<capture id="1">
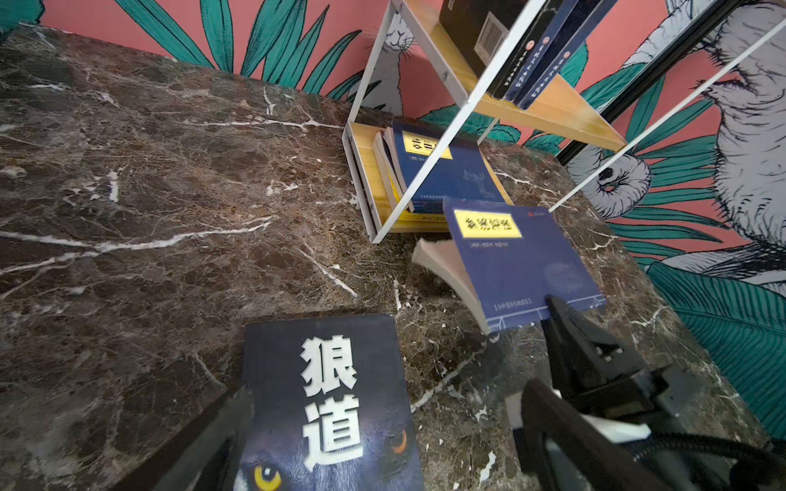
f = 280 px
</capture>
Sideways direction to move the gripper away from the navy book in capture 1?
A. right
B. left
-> B. left
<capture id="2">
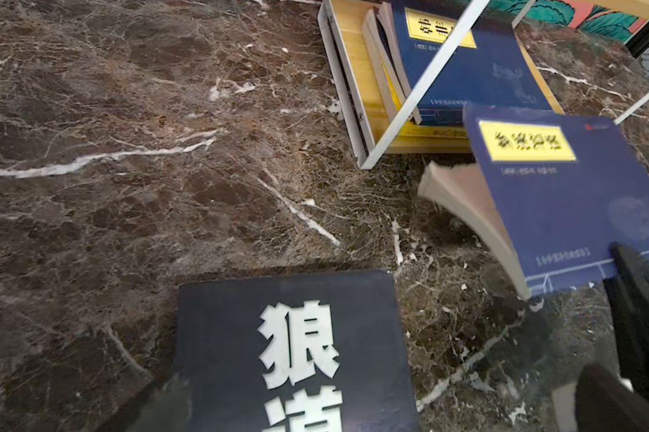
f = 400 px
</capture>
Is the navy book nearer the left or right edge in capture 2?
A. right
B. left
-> A. right
